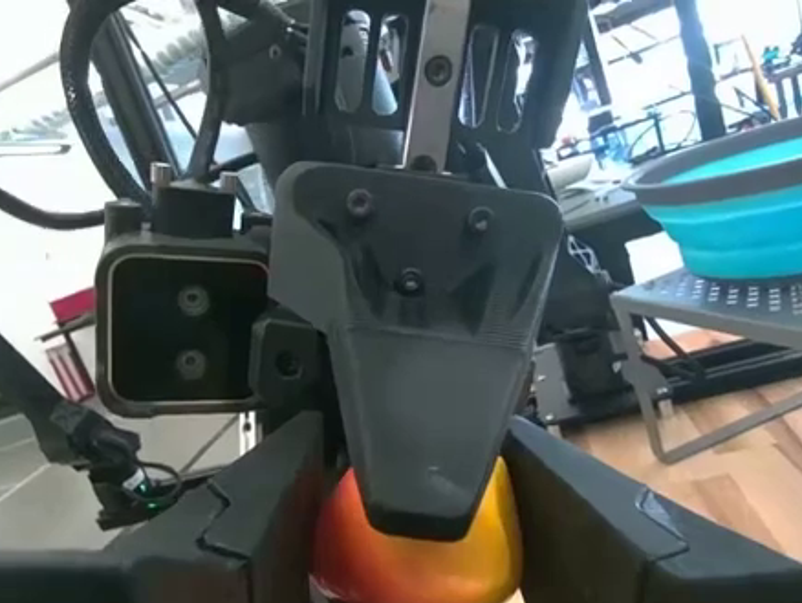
In this picture, how far from the camera is the yellow-orange oval fruit? Roughly is fine. Tell me briefly.
About 8 centimetres.
